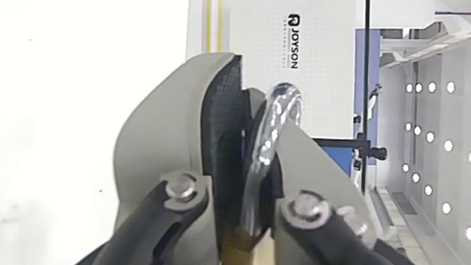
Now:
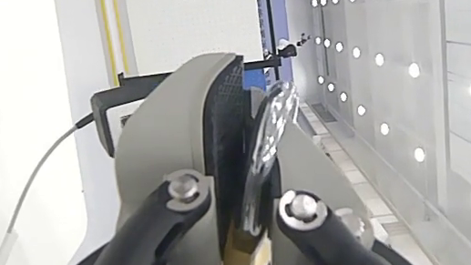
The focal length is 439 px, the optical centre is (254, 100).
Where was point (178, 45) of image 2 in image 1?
hidden
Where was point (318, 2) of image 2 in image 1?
[413, 88]
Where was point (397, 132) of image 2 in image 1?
out of view
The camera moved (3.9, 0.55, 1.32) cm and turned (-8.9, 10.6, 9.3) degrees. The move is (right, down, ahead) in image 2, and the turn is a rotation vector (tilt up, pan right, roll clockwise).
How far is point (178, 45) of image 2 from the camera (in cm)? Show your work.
In image 1: hidden, so can't triangulate
Depth ~ 303.4 cm
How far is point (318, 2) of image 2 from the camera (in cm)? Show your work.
In image 1: (413, 88)
Lens distortion: small
Without the rotation = (413, 88) rotated by (8.9, -10.6, -9.3) degrees = (319, 3)
Disparity in x = 319 - 318 = 1 px, too small to triangulate
Depth ~ 729.8 cm
